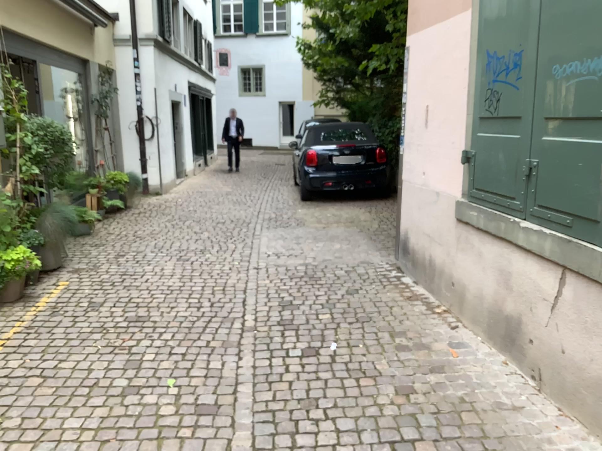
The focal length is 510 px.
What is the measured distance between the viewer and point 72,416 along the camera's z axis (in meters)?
2.57

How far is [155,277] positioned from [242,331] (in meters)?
1.50

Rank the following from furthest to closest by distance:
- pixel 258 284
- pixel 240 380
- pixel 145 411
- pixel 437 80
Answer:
pixel 258 284, pixel 437 80, pixel 240 380, pixel 145 411

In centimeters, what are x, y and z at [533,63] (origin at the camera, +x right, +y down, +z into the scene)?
(127, -87, 270)

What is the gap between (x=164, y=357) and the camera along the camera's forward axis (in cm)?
322

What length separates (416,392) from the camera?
2.77m

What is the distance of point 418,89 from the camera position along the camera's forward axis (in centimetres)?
434

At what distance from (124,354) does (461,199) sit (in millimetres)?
2524

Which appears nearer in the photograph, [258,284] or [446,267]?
[446,267]

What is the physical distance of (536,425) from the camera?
245 cm

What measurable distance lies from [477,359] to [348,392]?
898 mm

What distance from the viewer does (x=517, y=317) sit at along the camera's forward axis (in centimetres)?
293

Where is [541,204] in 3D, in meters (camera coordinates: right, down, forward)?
(1.30, -0.11, 2.69)

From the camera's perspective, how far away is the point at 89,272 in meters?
4.89

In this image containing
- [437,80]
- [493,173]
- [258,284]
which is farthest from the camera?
[258,284]

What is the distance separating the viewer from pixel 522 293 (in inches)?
113

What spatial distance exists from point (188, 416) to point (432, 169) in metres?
2.67

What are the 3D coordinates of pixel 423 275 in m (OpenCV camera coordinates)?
(1.12, 0.43, 4.43)

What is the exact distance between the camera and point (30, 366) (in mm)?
3053

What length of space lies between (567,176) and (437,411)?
134cm

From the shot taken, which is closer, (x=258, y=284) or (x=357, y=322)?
(x=357, y=322)

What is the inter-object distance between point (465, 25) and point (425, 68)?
76 cm

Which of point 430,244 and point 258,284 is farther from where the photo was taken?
point 258,284
